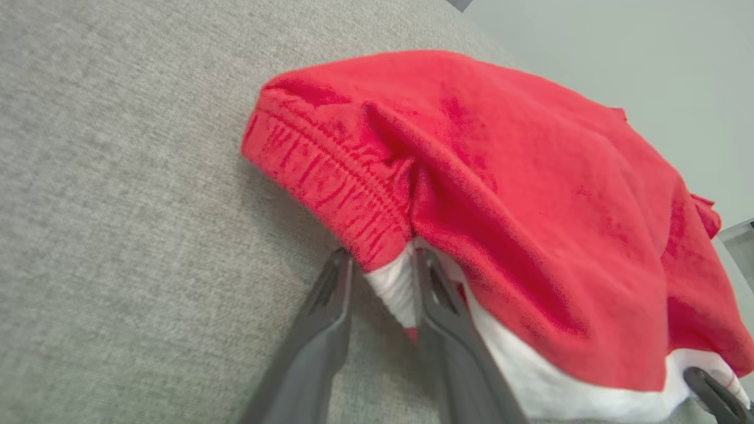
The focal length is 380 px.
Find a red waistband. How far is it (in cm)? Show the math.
Position in the image: (321, 174)
Opposite edges: (256, 108), (402, 248)
Apparent span = √((402 - 256)² + (248 - 108)²) = 202 px
True span ≈ 5.6 cm
Depth = focal length · true span / apparent span = 380 · 5.6 / 202 = 10.5 cm
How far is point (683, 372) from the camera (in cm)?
19.7
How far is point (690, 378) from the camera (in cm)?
19.6
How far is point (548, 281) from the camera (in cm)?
9.5
